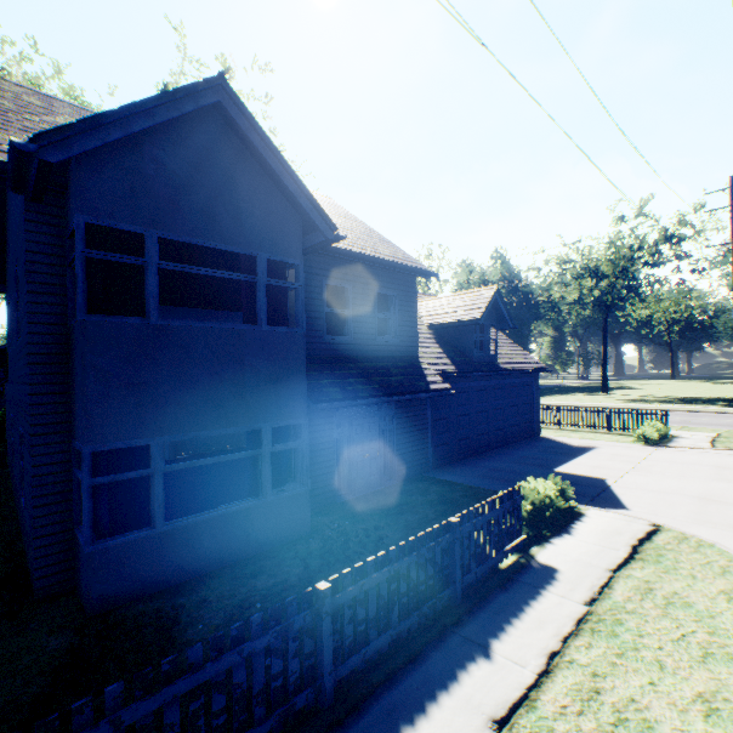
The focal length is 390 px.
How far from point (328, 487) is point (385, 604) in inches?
226

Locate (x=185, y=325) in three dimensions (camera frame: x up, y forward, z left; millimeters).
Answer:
(719, 6841, 3225)

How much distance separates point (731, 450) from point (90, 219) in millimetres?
21422

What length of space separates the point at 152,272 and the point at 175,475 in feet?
32.4

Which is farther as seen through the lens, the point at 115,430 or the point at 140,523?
the point at 140,523

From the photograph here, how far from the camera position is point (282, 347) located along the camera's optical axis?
8229mm

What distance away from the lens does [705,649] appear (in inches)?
186

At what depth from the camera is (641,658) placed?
4.60 m

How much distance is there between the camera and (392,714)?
3.91 meters

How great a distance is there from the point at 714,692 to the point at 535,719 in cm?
200

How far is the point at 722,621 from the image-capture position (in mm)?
5224

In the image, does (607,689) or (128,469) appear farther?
(128,469)

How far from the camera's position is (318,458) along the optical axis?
10.2m

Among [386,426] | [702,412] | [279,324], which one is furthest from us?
[702,412]

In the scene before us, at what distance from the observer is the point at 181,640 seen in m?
5.19

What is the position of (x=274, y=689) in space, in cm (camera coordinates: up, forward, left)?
(-315, 374, 89)

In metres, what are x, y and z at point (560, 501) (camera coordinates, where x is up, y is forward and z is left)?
(-3.16, 9.12, -4.51)

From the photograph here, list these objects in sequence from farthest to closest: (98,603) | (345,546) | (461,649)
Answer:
1. (345,546)
2. (98,603)
3. (461,649)

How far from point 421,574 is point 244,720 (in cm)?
267

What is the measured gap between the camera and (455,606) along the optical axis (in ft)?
18.9

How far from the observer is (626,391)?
165 feet

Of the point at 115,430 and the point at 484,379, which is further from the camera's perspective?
the point at 484,379

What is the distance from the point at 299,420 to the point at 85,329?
422 centimetres
